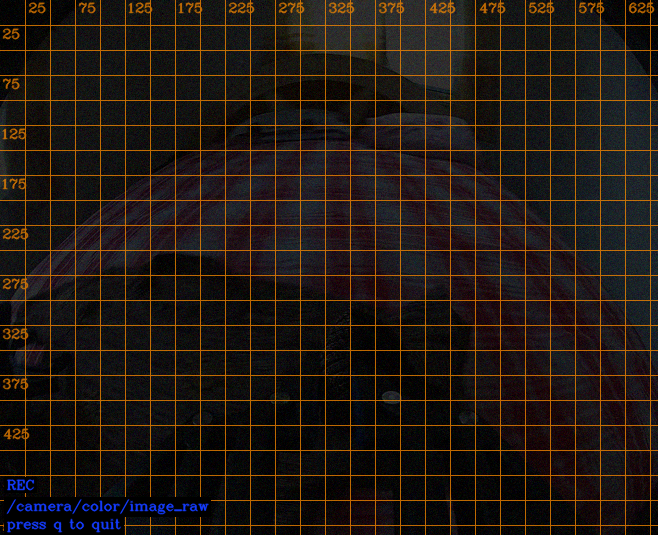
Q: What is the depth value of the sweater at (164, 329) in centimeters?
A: 23.1
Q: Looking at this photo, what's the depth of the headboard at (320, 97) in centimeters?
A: 120.6
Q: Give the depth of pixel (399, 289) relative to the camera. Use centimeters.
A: 29.2
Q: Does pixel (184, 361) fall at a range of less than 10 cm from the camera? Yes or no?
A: no
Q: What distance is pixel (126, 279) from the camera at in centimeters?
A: 28.4
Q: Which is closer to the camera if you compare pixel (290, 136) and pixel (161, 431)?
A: pixel (161, 431)
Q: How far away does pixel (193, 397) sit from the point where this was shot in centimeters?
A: 17.3
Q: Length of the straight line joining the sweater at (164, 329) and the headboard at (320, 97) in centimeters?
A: 151.4
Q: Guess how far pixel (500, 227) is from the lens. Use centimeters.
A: 45.6
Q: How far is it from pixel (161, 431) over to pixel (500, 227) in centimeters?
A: 64.4
